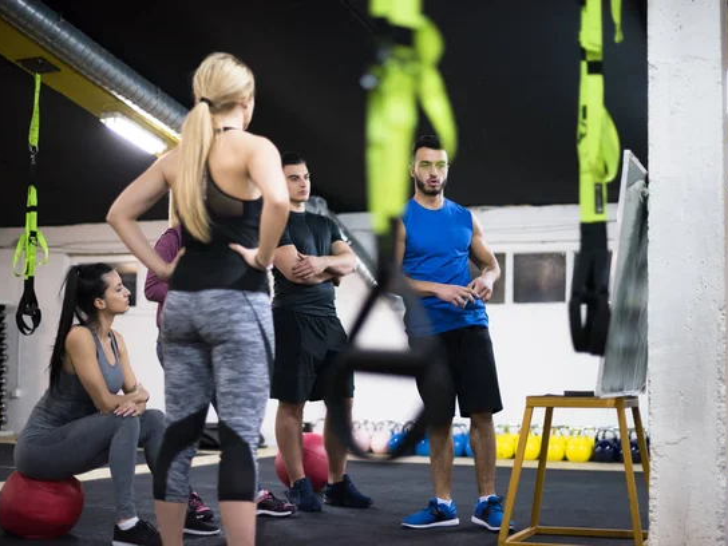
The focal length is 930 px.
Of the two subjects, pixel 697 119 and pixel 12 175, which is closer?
pixel 697 119

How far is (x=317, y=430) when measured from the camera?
303 inches

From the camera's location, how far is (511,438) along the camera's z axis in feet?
22.9

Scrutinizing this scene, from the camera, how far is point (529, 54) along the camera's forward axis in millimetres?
5262

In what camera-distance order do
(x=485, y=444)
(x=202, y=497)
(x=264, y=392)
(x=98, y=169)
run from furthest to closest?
(x=98, y=169) > (x=202, y=497) > (x=485, y=444) > (x=264, y=392)

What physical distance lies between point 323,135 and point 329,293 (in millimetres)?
3218

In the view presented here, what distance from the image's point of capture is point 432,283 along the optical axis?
2.96 m

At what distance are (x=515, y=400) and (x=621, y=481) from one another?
222cm

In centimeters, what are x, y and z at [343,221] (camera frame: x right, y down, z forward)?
(-18, -44, 796)

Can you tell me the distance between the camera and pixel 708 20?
8.64 feet

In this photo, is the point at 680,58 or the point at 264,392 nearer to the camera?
the point at 264,392

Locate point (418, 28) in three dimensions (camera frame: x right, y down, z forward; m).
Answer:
(0.08, -0.34, 1.31)

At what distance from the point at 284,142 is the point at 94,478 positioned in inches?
117

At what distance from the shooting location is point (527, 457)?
6.96 metres

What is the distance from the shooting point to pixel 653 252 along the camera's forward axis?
8.64ft

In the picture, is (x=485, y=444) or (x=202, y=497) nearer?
(x=485, y=444)

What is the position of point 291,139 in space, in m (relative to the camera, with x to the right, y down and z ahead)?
(-0.52, -0.96, 6.71)

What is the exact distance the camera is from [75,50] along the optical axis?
5.43 metres

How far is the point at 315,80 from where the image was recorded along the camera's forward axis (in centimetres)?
591

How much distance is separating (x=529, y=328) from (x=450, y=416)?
4.89 meters

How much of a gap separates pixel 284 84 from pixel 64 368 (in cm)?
345

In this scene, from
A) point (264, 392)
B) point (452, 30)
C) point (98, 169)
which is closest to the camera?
point (264, 392)

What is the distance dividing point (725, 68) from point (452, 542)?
1.61m
